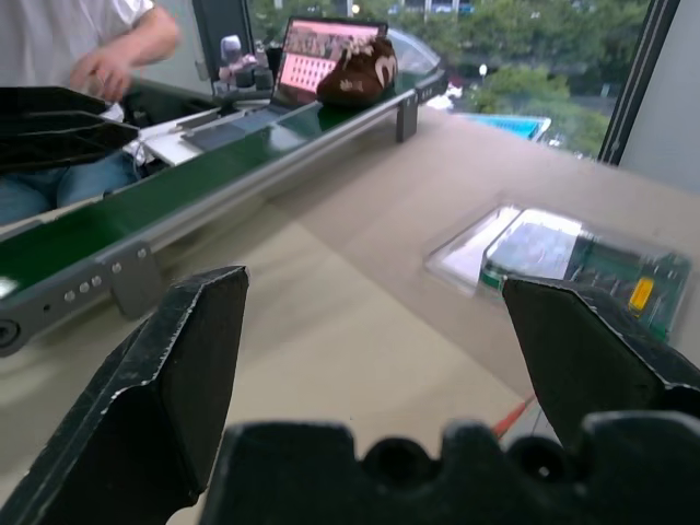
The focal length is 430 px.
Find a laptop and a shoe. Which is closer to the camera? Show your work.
Laptop: pixel (314, 41), depth: about 88.2 cm
Shoe: pixel (365, 71), depth: about 57.0 cm
Depths: 57.0 < 88.2
Closer to the camera: shoe
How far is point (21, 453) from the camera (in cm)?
28.1
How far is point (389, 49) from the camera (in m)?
0.602
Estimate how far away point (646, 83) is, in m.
0.820
